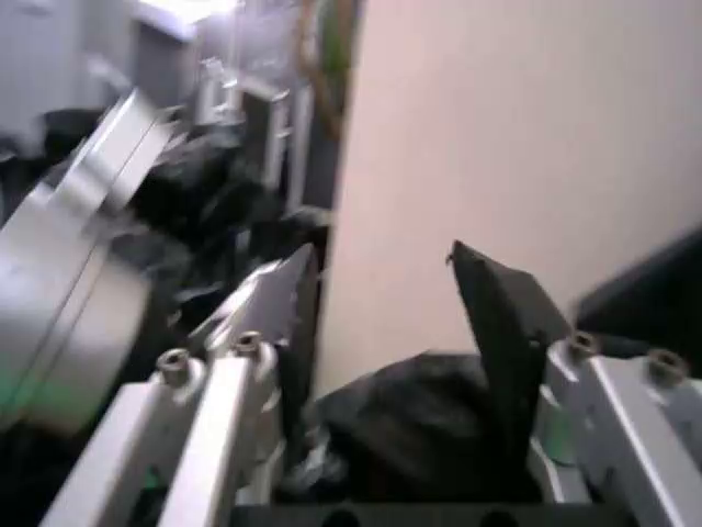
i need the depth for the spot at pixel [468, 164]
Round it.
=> ~20 in
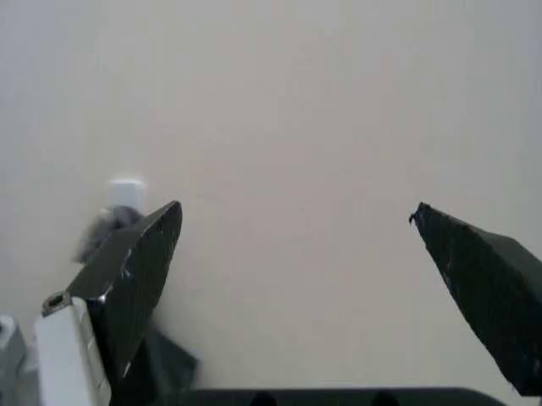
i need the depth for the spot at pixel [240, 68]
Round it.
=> ~13 in
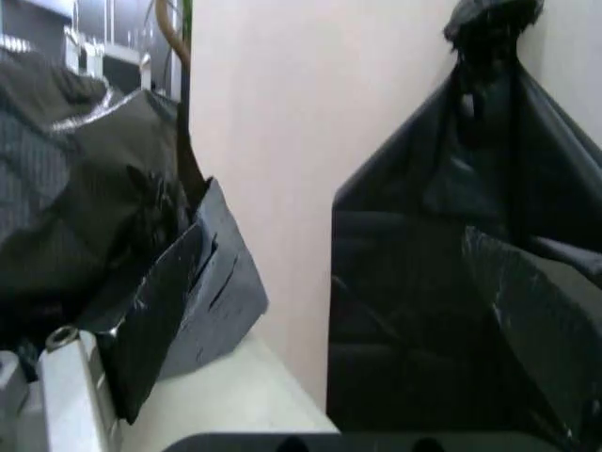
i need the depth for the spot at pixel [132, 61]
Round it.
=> ~47 in
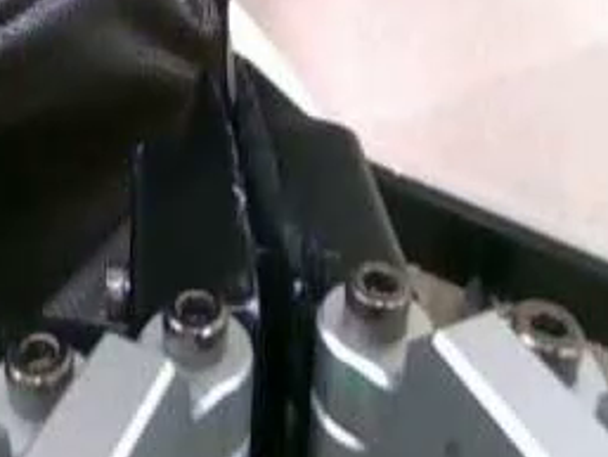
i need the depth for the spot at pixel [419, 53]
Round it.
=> ~18 in
